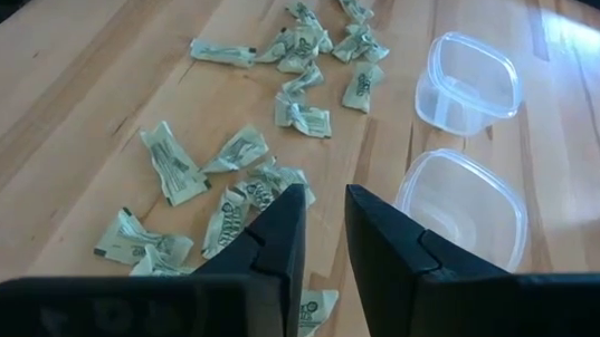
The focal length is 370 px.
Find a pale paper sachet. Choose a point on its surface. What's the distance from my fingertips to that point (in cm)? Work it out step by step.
Where the fingertips would meet: at (334, 204), depth ≈ 10.9 cm
Pale paper sachet: at (184, 182), depth ≈ 25.8 cm
Forward = object depth − fingertip depth = 25.8 − 10.9 = 14.9 cm
Right of the fingertips ≈ -9.1 cm
Down from the fingertips ≈ 1.0 cm
Total distance = √(forward² + right² + down²) = √(14.9² + (-9.1)² + 1.0²) = 17.5 cm
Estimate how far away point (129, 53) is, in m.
0.312
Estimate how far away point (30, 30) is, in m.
0.299
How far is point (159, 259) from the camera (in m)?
0.219
